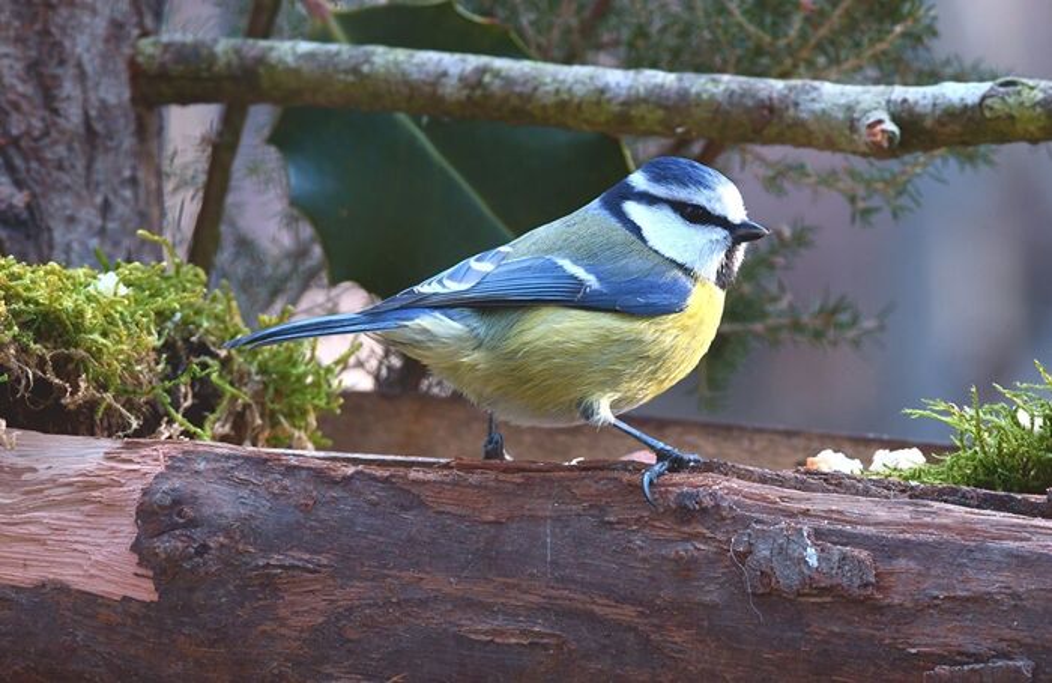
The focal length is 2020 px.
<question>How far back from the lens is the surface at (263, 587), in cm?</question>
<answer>Looks like 36.7 cm.</answer>
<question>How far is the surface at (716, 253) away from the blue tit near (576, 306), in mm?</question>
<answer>It's about 43 mm.</answer>
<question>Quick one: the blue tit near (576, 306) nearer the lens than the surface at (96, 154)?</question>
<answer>yes</answer>
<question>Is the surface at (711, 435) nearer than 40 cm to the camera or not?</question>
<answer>no</answer>
